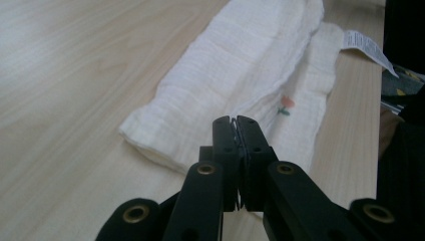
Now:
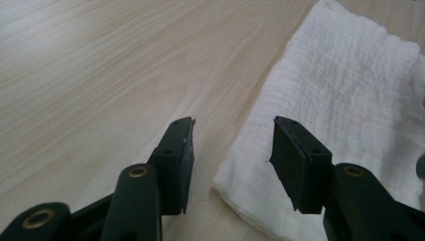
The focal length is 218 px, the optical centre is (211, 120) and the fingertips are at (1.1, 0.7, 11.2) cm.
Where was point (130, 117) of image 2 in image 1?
[76, 90]
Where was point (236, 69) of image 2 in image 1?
[169, 47]
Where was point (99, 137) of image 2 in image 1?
[49, 105]
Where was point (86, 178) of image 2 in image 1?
[37, 134]
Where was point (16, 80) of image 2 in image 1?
out of view
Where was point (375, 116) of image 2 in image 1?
[282, 72]
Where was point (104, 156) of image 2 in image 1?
[53, 118]
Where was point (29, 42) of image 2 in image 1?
out of view
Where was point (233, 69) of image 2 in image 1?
[167, 47]
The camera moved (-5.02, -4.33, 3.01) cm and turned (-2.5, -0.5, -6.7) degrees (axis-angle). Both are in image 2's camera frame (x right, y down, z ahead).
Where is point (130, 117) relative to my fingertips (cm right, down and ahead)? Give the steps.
Same point in image 1: (76, 90)
Lens distortion: small
Corrected for the turn = (76, 90) rotated by (2.5, 0.5, 6.7) degrees = (82, 65)
Parallax in y = 65 - 117 = -52 px
Pixels from centre = 65 - 120 = -55 px
Depth = (focal length * move down - pixels from centre * move ahead) / parallax = (218 * (-4.33) - (-55) * 3.01) / (-52) = (-943.94 - (-165.55)) / (-52) = -778.39 / (-52) = 15.0 cm
Right of the camera = (x - centre x) * depth / focal length = (130 - 211) * 15.0 / 218 = -5.6 cm
Down from the camera = (y - centre y) * depth / focal length = (117 - 120) * 15.0 / 218 = -0.2 cm
Offset = (right, down, depth) - fingertips = (-5.6, -0.2, 15.0) - (1.1, 0.7, 11.2) = (-6.7, -0.9, 3.8) cm
Between the fingers? no
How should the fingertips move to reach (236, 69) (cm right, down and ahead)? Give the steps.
Same point in image 1: (169, 47)
Lens distortion: small
Corrected for the turn = (169, 47) rotated by (2.5, 0.5, 6.7) degrees = (180, 32)
Parallax in x = 180 - 236 = -56 px
Pixels from centre = 180 - 211 = -31 px
Depth = (focal length * move right - pixels from centre * move ahead) / parallax = (218 * (-5.02) - (-31) * 3.01) / (-56) = (-1094.36 - (-93.31)) / (-56) = -1001.05 / (-56) = 17.9 cm
Right of the camera = (x - centre x) * depth / focal length = (236 - 211) * 17.9 / 218 = 2.1 cm
Down from the camera = (y - centre y) * depth / focal length = (69 - 120) * 17.9 / 218 = -4.2 cm
Offset = (right, down, depth) - fingertips = (2.1, -4.2, 17.9) - (1.1, 0.7, 11.2) = (1.0, -4.9, 6.7) cm
Between the fingers? no
